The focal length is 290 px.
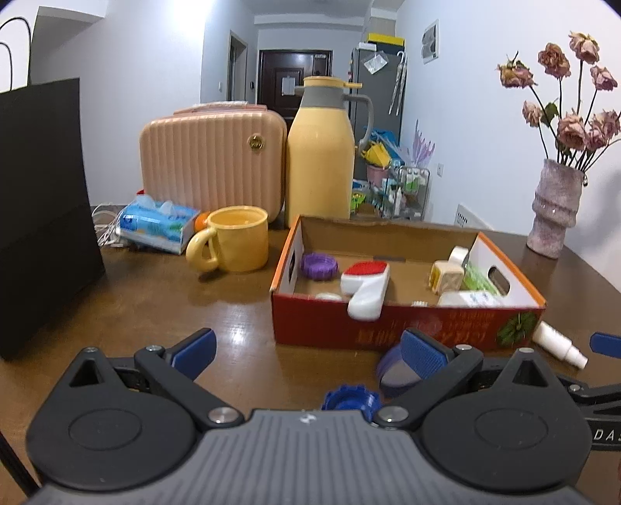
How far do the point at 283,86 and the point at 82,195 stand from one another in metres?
4.636

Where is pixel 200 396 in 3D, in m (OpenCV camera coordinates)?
(-0.028, 0.036, 0.066)

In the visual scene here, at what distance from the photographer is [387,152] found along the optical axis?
2.531 meters

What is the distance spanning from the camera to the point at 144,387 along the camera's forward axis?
82 millimetres

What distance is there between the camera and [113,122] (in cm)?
235.0

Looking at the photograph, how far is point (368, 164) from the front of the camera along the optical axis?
9.220 ft

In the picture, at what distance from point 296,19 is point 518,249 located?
467.1 cm

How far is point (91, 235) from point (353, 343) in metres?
0.423

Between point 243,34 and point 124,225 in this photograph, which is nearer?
point 124,225

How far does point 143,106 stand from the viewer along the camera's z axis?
2293 mm

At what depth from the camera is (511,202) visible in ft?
3.353

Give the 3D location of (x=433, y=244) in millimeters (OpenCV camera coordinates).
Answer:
(217, -25, 476)

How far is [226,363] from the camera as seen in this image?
0.280m

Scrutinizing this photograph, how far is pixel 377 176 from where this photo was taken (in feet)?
8.675

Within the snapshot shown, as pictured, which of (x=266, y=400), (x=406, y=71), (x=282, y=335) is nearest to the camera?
(x=266, y=400)

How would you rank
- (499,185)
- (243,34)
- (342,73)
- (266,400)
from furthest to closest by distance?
(342,73), (243,34), (499,185), (266,400)

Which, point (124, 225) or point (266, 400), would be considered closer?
point (266, 400)

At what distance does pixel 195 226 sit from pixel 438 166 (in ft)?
6.031

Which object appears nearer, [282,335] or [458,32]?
[282,335]

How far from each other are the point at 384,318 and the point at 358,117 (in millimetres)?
2935

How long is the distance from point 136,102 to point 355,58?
230.4 cm

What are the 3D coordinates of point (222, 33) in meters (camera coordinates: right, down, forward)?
(-0.970, -2.518, 2.405)

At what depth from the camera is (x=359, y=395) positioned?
0.234 m
